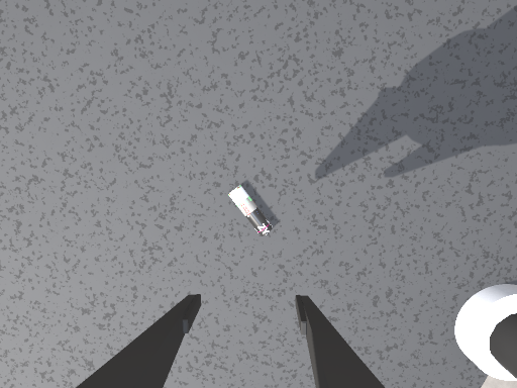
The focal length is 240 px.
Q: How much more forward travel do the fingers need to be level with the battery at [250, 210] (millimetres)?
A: Approx. 103 millimetres.
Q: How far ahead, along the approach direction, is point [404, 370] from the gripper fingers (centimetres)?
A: 12.2 centimetres more.
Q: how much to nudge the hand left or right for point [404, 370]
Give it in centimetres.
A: My estimate is 15.3 centimetres to the right.
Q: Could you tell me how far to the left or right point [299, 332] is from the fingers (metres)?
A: Probably 0.043 metres to the right.
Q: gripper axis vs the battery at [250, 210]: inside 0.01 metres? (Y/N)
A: N
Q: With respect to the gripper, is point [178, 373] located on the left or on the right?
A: Going by the photo, left.
